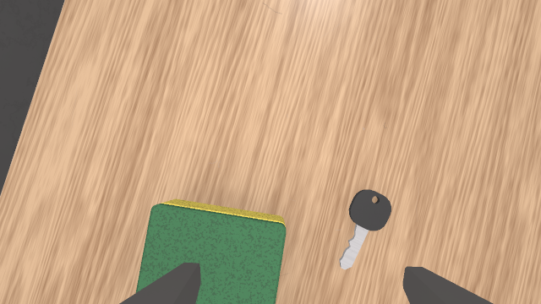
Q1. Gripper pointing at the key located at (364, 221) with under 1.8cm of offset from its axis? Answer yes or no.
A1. no

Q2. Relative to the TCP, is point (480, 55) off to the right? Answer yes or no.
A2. yes

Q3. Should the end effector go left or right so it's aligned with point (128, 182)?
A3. left

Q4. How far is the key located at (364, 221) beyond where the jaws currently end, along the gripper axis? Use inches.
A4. 1.9in

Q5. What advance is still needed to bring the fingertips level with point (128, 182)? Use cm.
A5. 5.6cm

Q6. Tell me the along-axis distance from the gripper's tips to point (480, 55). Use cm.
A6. 8.1cm

